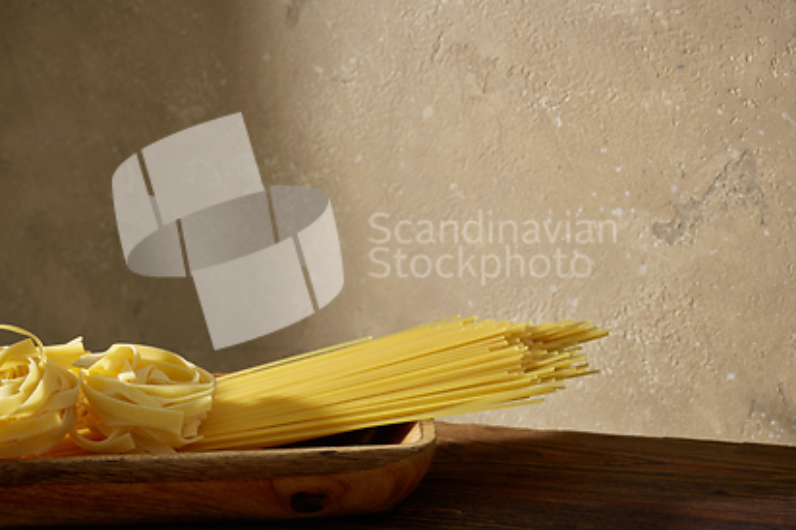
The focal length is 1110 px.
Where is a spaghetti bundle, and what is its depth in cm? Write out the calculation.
Position in the image: (397, 382)
Edge pixels: (203, 424), (605, 331)
Size in the image = sqrt((605 - 203)^2 + (424 - 331)^2) = 413 px
Physical size: about 17.5 cm
Depth = focal length * physical size / size in the image = 1110 * 17.5 / 413 = 47.0 cm
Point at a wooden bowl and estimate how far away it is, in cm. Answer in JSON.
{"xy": [188, 482], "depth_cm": 43.0}
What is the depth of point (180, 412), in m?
0.453
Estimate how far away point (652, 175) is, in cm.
56.4
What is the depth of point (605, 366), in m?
0.583
